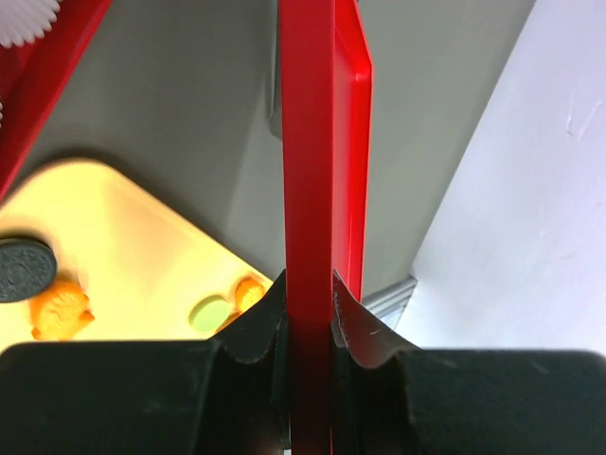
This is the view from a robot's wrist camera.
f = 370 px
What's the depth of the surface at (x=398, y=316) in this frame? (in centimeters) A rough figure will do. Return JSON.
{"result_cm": 85}
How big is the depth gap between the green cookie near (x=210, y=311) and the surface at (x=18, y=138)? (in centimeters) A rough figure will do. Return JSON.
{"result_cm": 22}
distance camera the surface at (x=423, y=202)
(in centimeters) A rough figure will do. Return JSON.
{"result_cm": 64}
